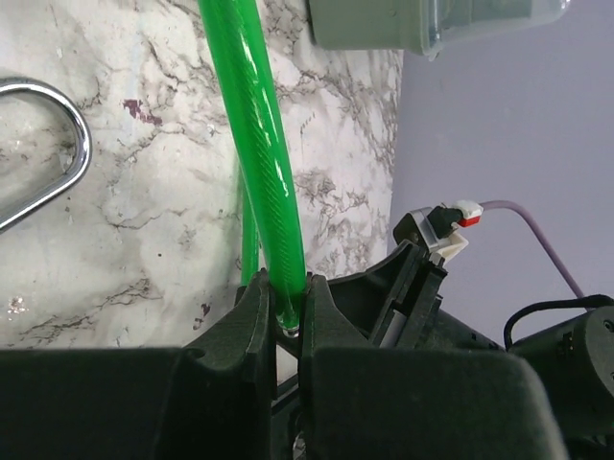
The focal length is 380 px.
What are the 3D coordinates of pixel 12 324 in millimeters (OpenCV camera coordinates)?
(-121, 37, 151)

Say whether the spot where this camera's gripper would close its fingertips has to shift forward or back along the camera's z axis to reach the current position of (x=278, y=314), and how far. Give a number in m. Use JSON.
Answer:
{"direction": "back", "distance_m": 0.050}

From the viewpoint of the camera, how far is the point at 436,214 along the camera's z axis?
29.5cm

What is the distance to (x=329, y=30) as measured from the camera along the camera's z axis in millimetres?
350

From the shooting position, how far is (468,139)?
0.700 metres

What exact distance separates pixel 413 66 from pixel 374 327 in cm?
67.0

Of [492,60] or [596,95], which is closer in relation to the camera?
[596,95]

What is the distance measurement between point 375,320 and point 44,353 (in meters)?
0.215

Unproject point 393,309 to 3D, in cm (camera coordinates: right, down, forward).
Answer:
(5.4, 4.8, 24.1)

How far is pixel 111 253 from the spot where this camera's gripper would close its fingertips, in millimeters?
102

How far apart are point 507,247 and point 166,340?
2.043 feet

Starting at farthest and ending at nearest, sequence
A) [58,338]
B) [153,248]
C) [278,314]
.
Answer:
1. [153,248]
2. [58,338]
3. [278,314]

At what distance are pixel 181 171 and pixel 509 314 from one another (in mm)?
639

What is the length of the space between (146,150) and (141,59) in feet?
0.153

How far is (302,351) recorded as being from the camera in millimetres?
76

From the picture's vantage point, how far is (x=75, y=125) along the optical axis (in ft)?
0.523

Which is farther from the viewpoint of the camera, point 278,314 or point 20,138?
point 20,138

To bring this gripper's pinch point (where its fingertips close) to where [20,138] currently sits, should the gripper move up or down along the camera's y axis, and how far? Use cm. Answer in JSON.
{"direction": "up", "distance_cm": 5.7}

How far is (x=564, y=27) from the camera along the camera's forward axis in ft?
2.095

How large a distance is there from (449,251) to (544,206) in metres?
0.470

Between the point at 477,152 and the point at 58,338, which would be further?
the point at 477,152

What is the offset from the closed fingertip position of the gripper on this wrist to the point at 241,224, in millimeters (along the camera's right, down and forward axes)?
(-46, -26, 139)

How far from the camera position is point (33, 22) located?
0.149 metres

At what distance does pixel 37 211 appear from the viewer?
0.513 ft

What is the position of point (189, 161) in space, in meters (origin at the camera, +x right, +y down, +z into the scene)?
(-0.075, -0.045, 0.233)

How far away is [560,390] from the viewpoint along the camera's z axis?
0.185 metres

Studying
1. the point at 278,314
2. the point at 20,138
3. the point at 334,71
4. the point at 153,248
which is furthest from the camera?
the point at 334,71
